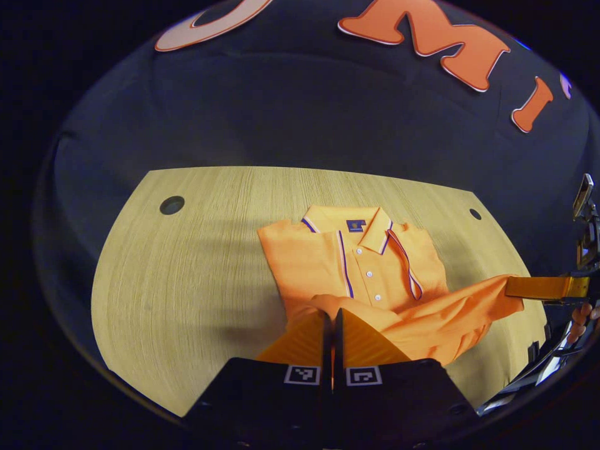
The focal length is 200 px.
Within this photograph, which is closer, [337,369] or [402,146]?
[337,369]

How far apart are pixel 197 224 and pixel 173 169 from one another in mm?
256

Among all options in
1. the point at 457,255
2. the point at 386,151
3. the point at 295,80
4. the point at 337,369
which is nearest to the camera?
the point at 337,369

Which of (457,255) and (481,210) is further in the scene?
(481,210)

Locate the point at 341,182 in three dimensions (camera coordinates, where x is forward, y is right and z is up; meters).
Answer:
(0.473, 0.100, 0.118)

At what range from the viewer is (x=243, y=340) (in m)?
0.209

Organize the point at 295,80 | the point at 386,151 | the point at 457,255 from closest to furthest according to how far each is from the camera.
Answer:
1. the point at 295,80
2. the point at 457,255
3. the point at 386,151

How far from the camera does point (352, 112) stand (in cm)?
35.0

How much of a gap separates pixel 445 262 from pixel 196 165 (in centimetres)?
63.7

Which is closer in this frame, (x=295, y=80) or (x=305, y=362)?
(x=305, y=362)

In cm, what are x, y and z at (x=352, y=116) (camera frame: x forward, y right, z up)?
(35.8, 10.1, 26.4)

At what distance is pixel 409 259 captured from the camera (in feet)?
1.022

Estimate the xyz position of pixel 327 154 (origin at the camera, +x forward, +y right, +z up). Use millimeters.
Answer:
(459, 63, 198)

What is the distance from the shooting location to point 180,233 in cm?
31.7

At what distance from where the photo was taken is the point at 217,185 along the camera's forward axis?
1.371 feet

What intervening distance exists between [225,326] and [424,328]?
249mm

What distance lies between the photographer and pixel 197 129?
1.144ft

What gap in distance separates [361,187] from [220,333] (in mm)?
454

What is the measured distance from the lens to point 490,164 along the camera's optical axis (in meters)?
0.390

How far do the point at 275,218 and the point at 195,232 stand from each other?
0.498 feet

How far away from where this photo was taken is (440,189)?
0.542 m

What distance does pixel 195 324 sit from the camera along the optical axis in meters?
0.211

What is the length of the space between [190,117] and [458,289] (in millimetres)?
675
